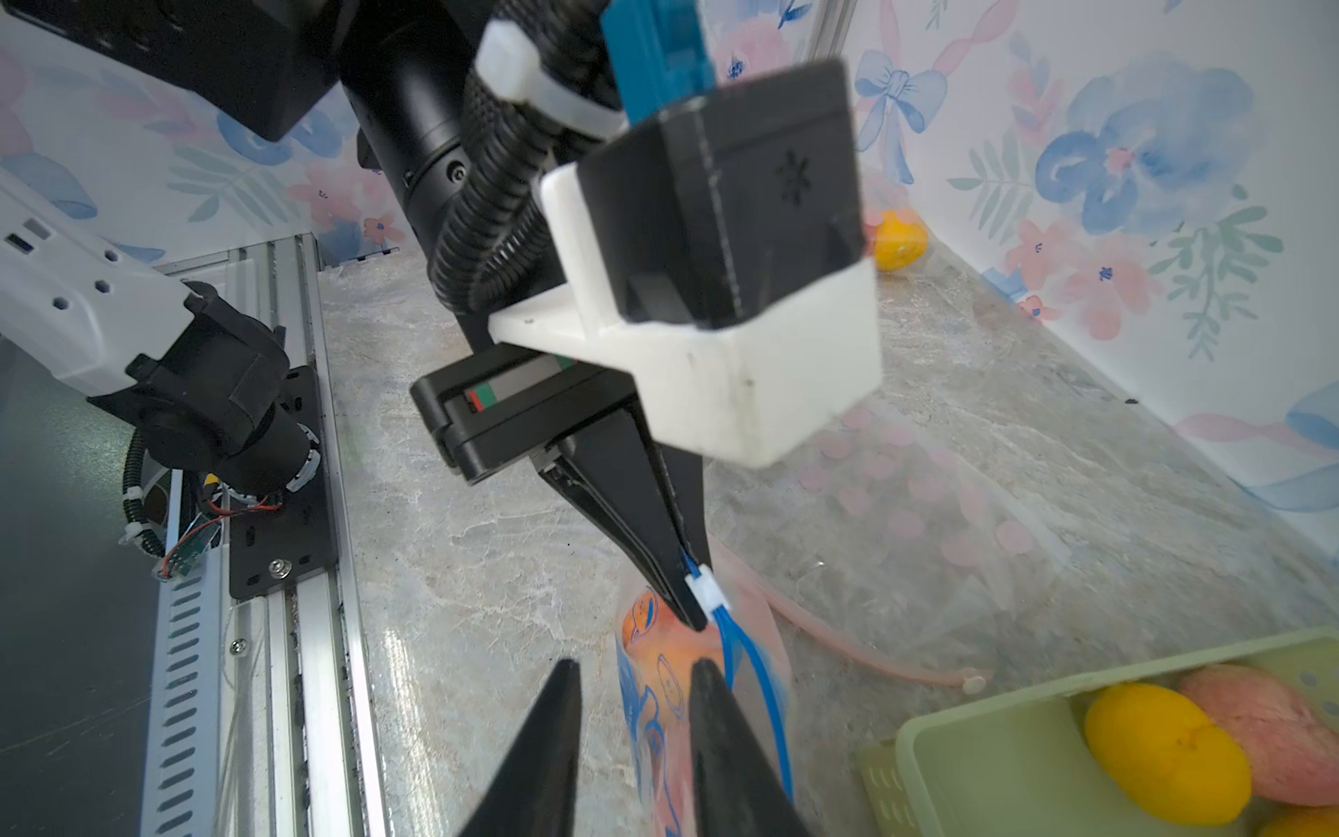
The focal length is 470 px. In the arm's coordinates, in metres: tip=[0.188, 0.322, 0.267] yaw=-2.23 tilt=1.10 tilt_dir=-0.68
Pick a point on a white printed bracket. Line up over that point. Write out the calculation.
White printed bracket: pixel (731, 383)
Spot straight below the gripper: (621, 760)
Offset right in the picture ≈ 0.009 m
Offset up in the picture ≈ 0.023 m
Picture right, in the arm's axes = (cos(yaw), sin(yaw)) = (cos(-2.23), sin(-2.23)) = (-0.612, -0.790)
Picture up, in the arm's axes = (-sin(yaw), cos(yaw)) = (0.790, -0.612)
Move = offset right × picture right + offset up × picture up = 0.009 × (-0.612, -0.790) + 0.023 × (0.790, -0.612) = (0.013, -0.021) m
Goal = tip + move = (0.188, 0.322) + (0.013, -0.021) = (0.201, 0.301) m
Distance to move = √(0.013² + (-0.021)²) = 0.025 m
Lined up before the move (within 0.02 m)? 0.025 ≥ 0.02, so no
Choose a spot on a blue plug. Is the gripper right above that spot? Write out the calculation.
Blue plug: pixel (659, 51)
Spot straight below the gripper: (621, 760)
Offset right in the picture ≈ -0.003 m
Offset up in the picture ≈ 0.052 m
Picture right, in the arm's axes = (cos(yaw), sin(yaw)) = (cos(-2.23), sin(-2.23)) = (-0.612, -0.790)
Picture up, in the arm's axes = (-sin(yaw), cos(yaw)) = (0.790, -0.612)
Move = offset right × picture right + offset up × picture up = -0.003 × (-0.612, -0.790) + 0.052 × (0.790, -0.612) = (0.043, -0.029) m
Goal = tip + move = (0.188, 0.322) + (0.043, -0.029) = (0.231, 0.293) m
Distance to move = √(0.043² + (-0.029)²) = 0.052 m
Lined up (within 0.02 m)? 0.052 ≥ 0.02, so no
